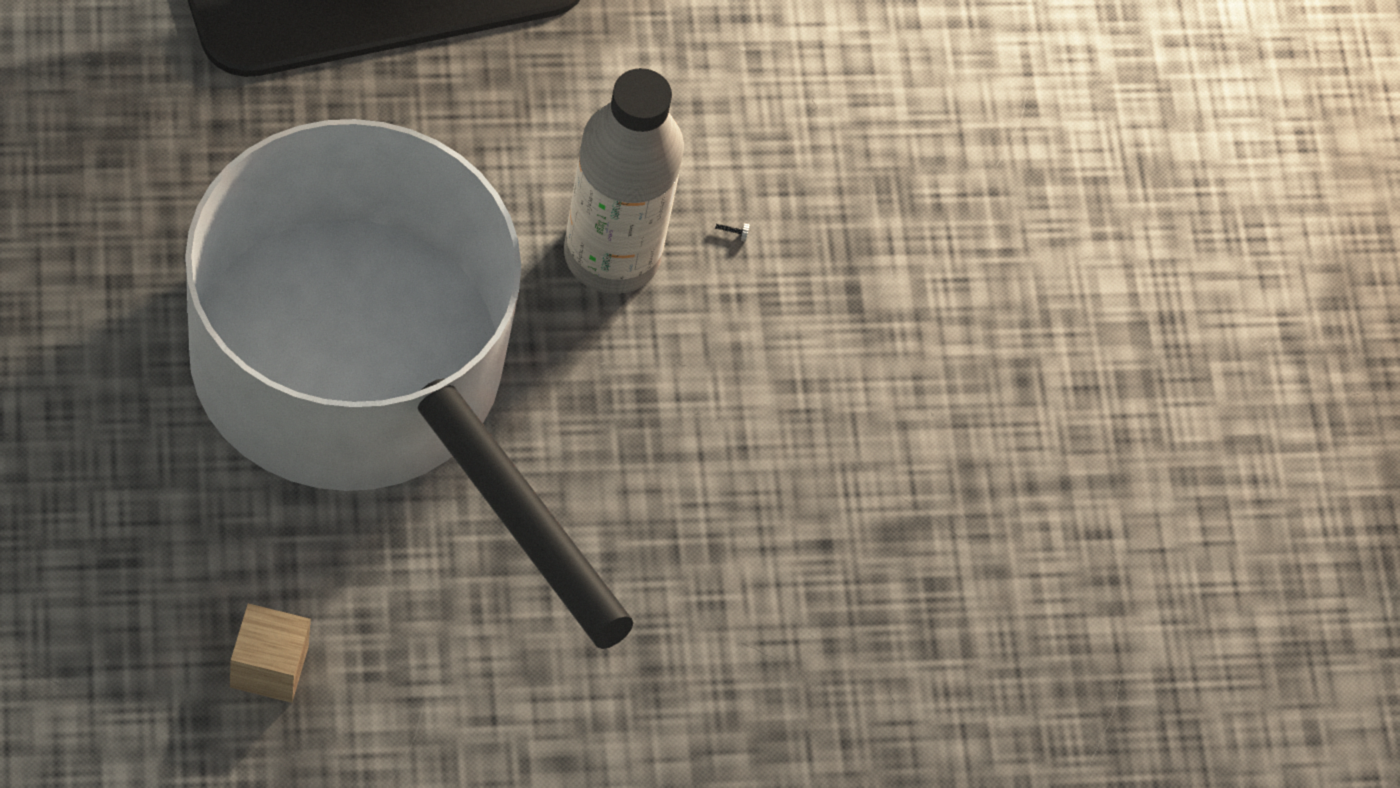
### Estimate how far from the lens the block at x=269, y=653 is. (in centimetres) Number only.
206

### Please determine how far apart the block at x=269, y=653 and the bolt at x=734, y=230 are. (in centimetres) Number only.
37

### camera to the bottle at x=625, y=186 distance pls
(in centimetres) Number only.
212

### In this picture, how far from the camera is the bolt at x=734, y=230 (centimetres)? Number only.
224

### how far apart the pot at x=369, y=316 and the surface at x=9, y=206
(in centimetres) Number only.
20

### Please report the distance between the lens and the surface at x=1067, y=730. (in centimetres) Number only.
212

